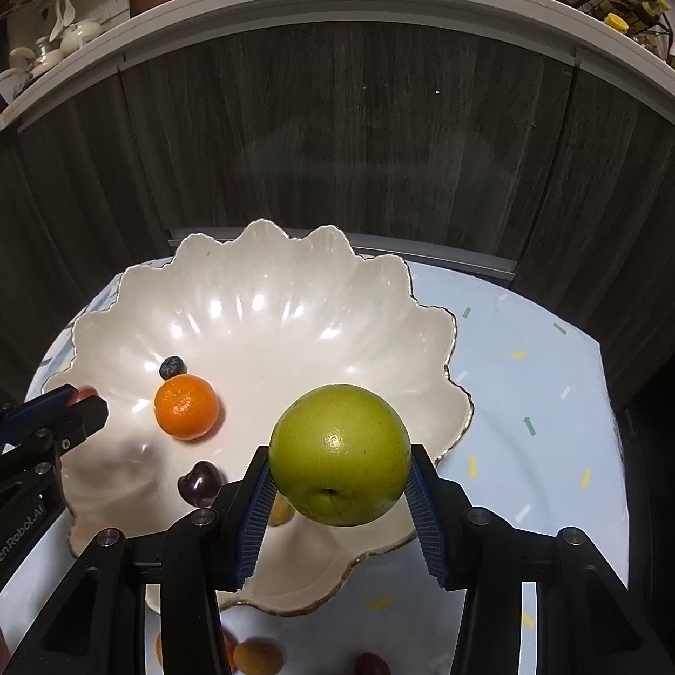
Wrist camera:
If this photo were converted to a disparity image with closer points shown lighter, which would be darker, the dark cherry at 198,487 or the green apple? the dark cherry
Sweeping the gripper from the image's left edge toward its right edge, which object does it meet first, the dark cherry at 198,487 or the green apple? the dark cherry
If something is placed just right of the dark cherry at 198,487 in the picture, is it on the side of the dark cherry at 198,487 that faces the green apple? yes
Someone says the dark cherry at 198,487 is farther from the camera than the green apple. Are they right? yes
